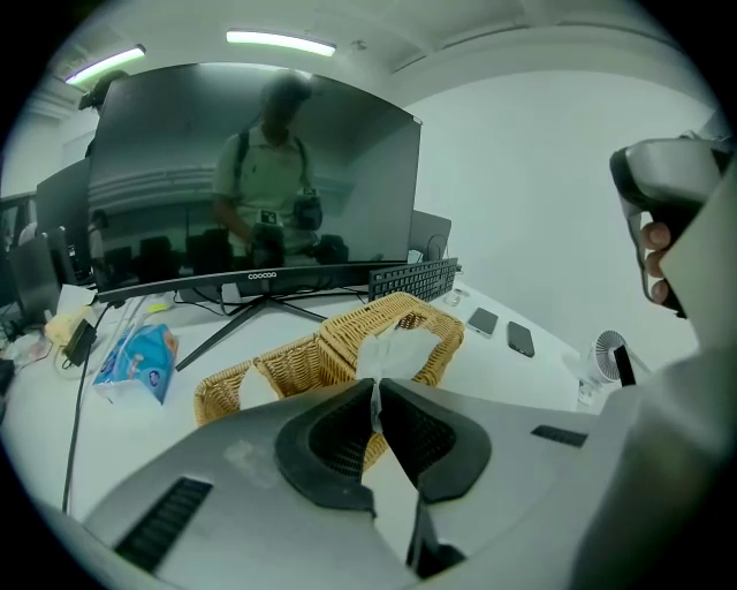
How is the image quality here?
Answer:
The scene is brightly lit with a slight greenish tint, and the fisheye lens bends the view and darkens the corners.
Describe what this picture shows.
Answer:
A wide-angle view past a gripper's grey and black jaws shows a white desk with woven wicker containers holding white tissue, a blue tissue pack, a large dark monitor, a keyboard, two phones and a small white fan.
Need the camera-distance difference: the point near (424, 322) minus the point at (332, 399).
Answer:
158 mm
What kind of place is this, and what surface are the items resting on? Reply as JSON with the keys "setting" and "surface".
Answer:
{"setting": "indoor office or workspace", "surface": "white desk"}
Need the closer of the point at (311, 141) and the point at (437, 156) to the camera.
Answer:
the point at (311, 141)
